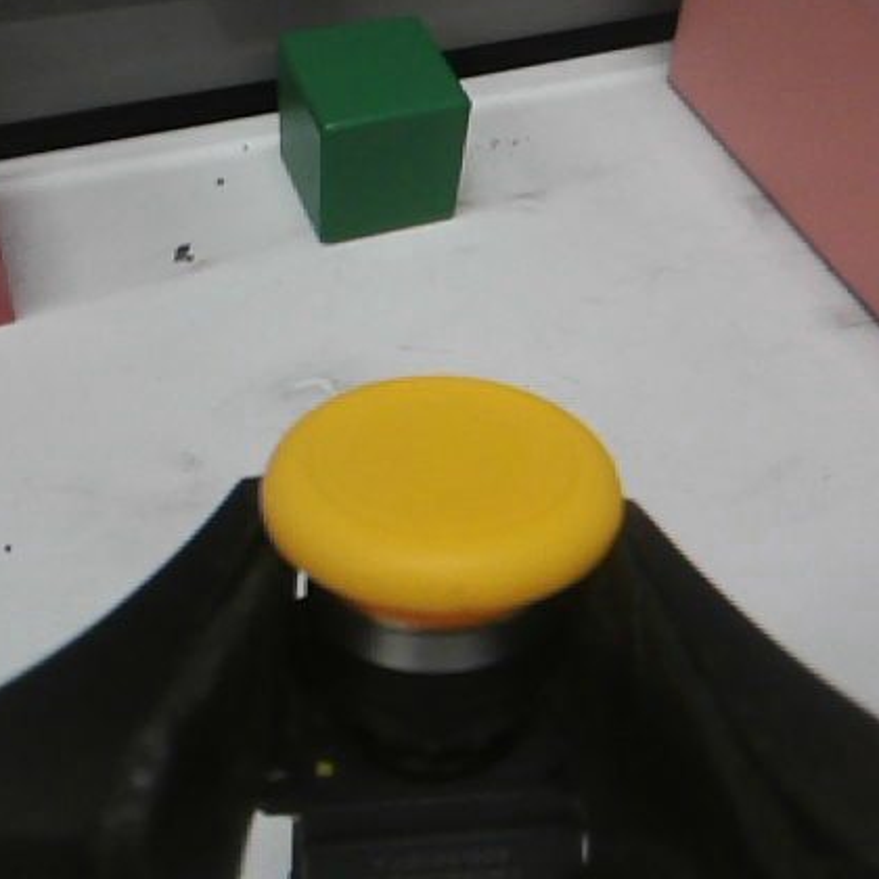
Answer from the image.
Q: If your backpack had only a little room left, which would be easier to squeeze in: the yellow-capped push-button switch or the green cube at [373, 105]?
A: the yellow-capped push-button switch
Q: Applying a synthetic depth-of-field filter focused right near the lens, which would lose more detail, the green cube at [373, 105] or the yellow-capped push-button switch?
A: the green cube
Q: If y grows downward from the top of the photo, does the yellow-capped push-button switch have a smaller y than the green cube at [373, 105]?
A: no
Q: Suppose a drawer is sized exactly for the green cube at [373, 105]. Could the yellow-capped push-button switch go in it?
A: yes
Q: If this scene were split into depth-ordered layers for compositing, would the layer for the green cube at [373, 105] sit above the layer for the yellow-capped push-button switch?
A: no
